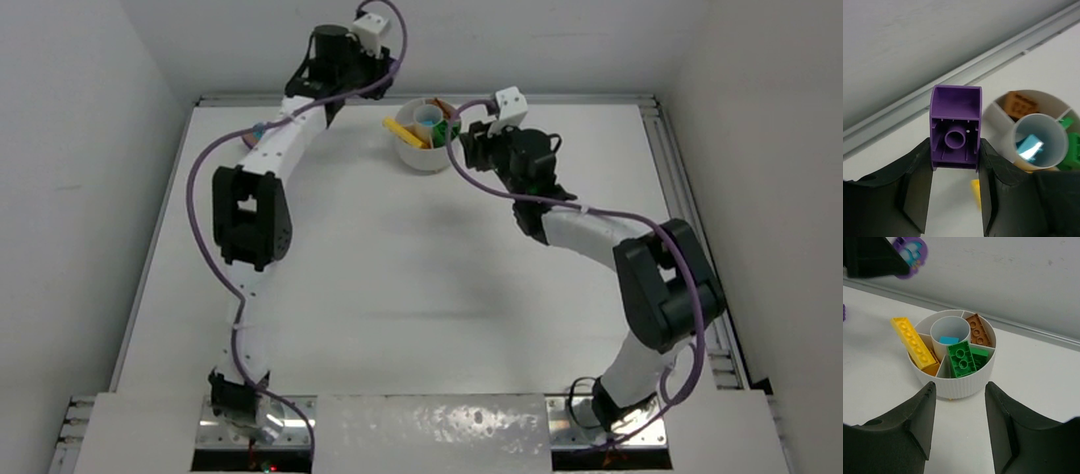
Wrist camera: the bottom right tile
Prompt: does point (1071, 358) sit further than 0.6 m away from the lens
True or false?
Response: False.

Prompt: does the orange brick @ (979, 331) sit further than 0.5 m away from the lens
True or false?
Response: False.

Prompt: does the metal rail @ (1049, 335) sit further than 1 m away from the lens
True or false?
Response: False.

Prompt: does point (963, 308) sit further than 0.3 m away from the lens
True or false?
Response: True.

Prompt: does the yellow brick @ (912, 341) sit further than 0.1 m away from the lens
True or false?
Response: True.

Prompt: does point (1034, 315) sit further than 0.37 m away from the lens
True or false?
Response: True.

